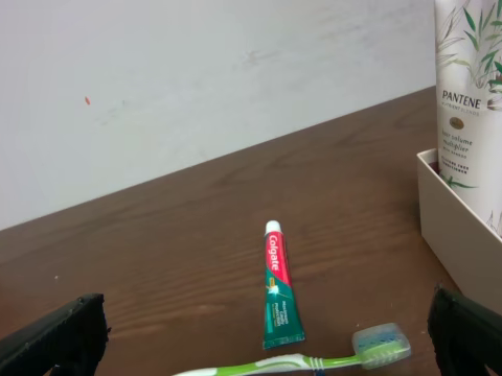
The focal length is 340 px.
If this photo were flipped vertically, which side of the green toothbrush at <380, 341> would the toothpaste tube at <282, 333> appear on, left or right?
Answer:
Left.
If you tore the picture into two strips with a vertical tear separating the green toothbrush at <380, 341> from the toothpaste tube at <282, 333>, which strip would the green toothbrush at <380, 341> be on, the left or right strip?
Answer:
Right.
